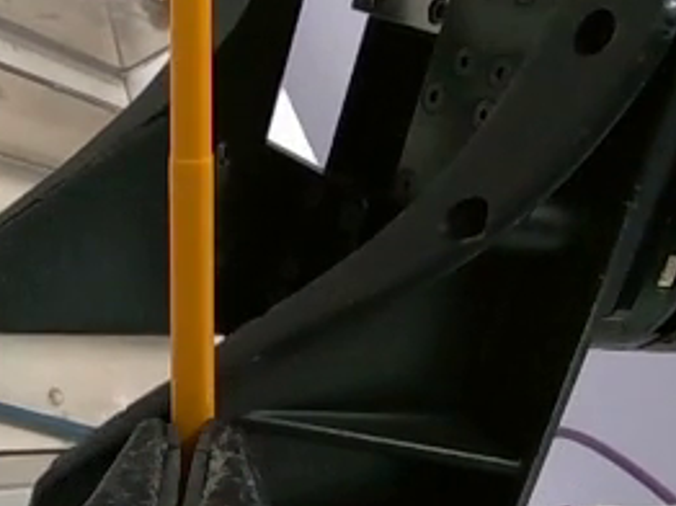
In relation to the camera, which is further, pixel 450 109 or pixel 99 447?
pixel 450 109

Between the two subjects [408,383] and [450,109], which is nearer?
[408,383]

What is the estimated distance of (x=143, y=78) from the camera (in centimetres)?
58.6

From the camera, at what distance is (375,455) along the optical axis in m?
0.168

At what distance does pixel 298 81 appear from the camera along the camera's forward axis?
0.836 meters

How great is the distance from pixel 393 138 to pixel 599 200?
7.6 cm

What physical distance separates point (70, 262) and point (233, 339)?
0.081 m

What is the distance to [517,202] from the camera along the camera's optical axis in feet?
0.506

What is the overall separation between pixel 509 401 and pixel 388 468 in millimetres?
23

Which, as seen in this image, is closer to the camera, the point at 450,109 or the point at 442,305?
the point at 442,305

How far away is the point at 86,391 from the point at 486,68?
0.317 m

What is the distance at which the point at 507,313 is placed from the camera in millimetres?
175

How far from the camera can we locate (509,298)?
0.572 feet

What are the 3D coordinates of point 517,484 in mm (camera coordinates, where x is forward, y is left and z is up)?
(170, -30, -39)

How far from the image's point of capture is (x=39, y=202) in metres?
0.213

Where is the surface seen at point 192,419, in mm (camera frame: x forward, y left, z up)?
(141, 21, -24)

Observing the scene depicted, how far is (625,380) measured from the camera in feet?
2.730

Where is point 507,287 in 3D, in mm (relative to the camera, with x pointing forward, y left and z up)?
(174, -28, -6)

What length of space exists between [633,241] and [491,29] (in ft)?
0.174

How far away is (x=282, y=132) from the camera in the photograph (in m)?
0.772
